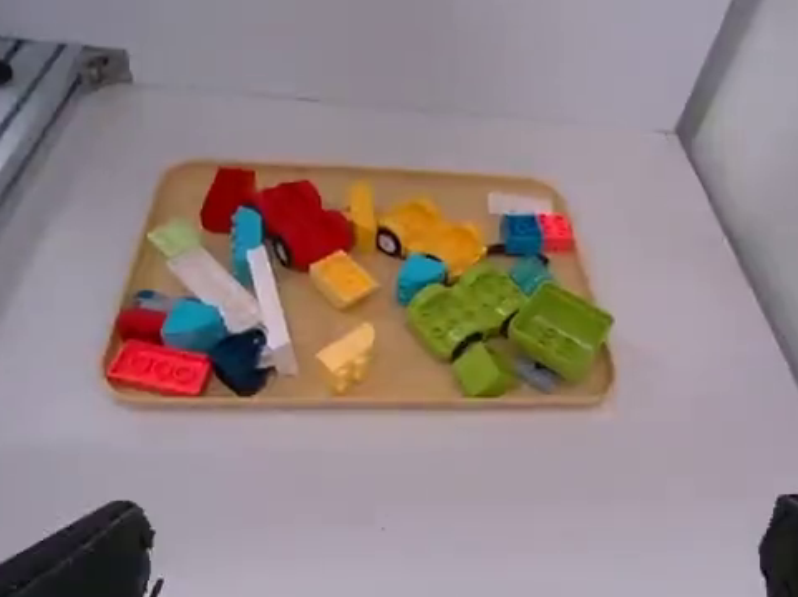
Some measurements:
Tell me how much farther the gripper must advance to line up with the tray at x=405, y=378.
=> 343 millimeters
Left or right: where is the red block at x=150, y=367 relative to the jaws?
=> left
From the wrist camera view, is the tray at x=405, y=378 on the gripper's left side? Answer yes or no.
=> yes
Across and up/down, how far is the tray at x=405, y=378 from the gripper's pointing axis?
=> 41 millimeters to the left / 197 millimeters down
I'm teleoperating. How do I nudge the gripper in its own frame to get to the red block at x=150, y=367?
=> 214 millimeters to the left / 167 millimeters down / 310 millimeters forward
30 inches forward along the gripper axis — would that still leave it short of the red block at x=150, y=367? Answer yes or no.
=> no
